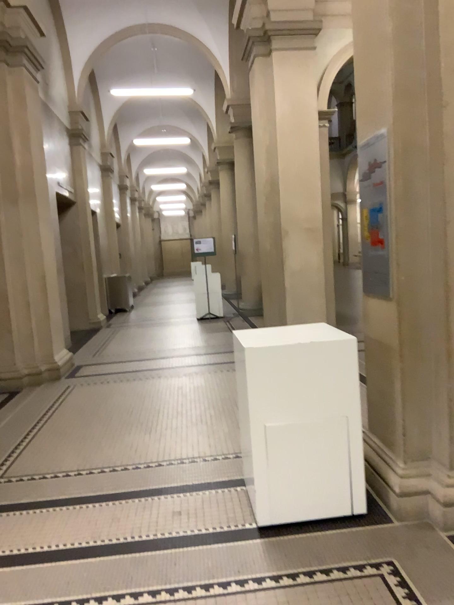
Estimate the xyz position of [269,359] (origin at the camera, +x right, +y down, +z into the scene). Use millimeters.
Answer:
(217, 305, 2635)

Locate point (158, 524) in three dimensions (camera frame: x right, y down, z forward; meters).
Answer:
(-0.39, 1.25, 2.83)

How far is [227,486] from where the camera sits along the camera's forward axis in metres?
3.22

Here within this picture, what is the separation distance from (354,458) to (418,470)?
37cm

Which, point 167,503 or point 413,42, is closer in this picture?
point 413,42

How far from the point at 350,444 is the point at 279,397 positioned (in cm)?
48

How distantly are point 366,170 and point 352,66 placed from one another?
77cm

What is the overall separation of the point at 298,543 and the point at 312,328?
1.12 meters

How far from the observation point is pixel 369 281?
9.81 ft

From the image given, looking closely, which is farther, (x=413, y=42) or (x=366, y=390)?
(x=366, y=390)

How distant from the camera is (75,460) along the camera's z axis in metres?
3.79

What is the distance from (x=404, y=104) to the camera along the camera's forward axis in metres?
2.61

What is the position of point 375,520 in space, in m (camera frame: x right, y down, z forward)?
(0.80, 1.19, 2.74)

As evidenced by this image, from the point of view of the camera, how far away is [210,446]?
12.8ft

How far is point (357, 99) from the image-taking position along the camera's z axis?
301cm

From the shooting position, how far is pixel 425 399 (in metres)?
2.73

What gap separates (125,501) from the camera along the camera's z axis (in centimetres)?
312

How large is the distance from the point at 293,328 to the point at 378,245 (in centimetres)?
67

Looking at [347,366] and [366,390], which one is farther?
[366,390]

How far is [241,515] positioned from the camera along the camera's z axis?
113 inches

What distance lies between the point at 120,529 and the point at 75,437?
1.62 m
